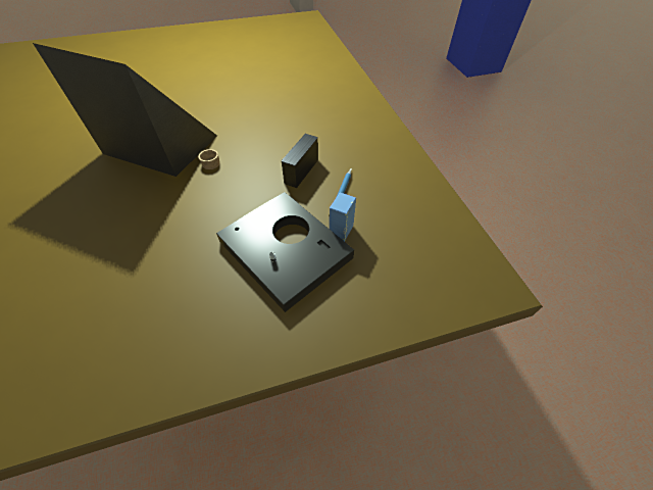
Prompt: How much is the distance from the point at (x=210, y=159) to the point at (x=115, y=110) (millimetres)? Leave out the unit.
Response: 146

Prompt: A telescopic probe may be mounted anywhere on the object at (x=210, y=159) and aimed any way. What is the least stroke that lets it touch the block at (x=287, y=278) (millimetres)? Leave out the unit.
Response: 138

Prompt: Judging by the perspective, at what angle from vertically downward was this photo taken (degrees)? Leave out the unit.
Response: 37

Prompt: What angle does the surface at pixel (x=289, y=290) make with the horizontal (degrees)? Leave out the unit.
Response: 0

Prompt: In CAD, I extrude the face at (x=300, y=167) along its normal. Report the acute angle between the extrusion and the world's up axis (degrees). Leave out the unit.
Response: 89

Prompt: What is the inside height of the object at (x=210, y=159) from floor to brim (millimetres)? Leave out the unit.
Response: 15

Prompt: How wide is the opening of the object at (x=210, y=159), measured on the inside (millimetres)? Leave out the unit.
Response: 27

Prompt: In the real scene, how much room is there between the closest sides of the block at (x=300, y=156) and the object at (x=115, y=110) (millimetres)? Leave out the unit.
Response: 170

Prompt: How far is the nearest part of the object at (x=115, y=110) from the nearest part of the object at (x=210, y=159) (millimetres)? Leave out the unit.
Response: 19

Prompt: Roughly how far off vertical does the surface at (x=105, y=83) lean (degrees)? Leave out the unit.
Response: 0

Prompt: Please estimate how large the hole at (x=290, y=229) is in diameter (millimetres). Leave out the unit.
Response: 51

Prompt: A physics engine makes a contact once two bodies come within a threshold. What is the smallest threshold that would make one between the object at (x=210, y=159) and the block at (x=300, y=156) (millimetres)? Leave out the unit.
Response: 120

